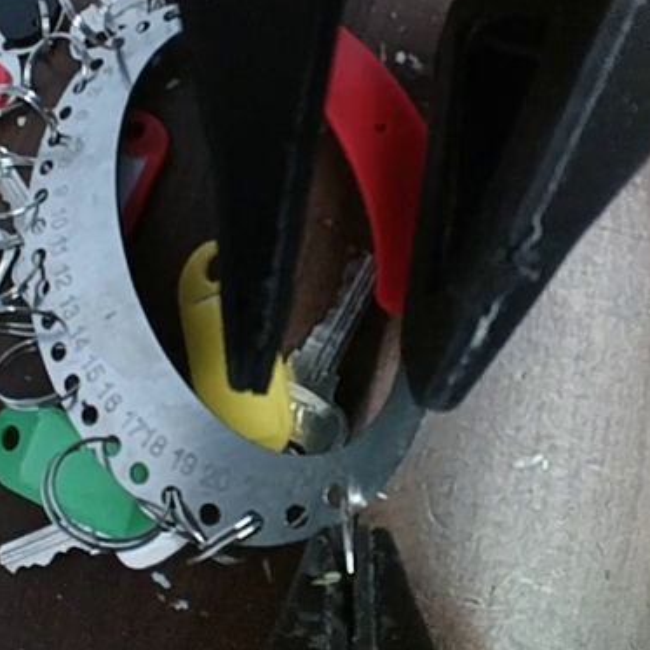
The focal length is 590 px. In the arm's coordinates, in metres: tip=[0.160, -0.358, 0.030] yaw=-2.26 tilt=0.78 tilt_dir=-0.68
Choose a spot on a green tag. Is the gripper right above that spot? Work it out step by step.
Green tag: pixel (27, 440)
Where the gripper would land: (355, 537)
Gap right in the image ≈ -0.072 m
Gap up in the image ≈ 0.016 m
Image right, in the arm's axes = (cos(yaw), sin(yaw)) = (cos(-2.26), sin(-2.26)) = (-0.636, -0.772)
Image up, in the arm's axes = (-sin(yaw), cos(yaw)) = (0.772, -0.636)
Move = gap right × image right + gap up × image up = -0.072 × (-0.636, -0.772) + 0.016 × (0.772, -0.636) = (0.058, 0.045) m
Target = tip + move = (0.160, -0.358) + (0.058, 0.045) = (0.218, -0.313) m
Length of the move = √(0.058² + 0.045²) = 0.073 m
Lined up (within 0.02 m)? 0.073 ≥ 0.02, so no
